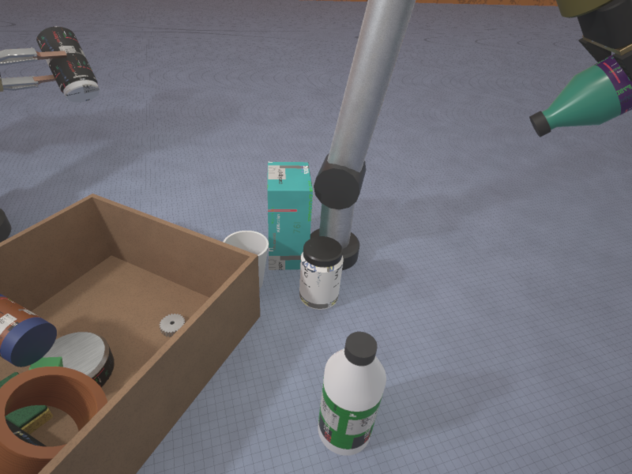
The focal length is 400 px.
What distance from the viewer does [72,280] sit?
0.62m

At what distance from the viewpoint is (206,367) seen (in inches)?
19.26

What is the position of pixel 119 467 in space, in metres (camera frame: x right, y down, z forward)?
(-0.191, 0.224, 0.387)

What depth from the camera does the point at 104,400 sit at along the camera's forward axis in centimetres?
40.8

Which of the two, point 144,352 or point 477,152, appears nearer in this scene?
point 144,352

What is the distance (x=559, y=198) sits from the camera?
93.3 cm

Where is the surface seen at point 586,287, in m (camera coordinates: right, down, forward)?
(0.470, 0.089, 0.691)

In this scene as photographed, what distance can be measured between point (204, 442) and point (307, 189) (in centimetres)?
35.4

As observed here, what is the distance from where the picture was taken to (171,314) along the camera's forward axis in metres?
0.57

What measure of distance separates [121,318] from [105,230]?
159 millimetres

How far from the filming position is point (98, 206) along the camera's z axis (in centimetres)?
61.5

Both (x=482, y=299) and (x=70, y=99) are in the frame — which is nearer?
(x=482, y=299)

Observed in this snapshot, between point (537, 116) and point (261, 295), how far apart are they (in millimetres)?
457

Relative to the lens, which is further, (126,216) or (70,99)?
(70,99)

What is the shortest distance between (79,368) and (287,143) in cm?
76.7

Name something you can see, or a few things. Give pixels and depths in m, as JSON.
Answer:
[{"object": "bottle", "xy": [588, 99], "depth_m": 0.457}, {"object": "jar", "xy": [69, 67], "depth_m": 0.848}]

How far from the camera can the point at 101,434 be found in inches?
13.66

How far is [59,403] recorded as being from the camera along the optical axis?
42.0 cm
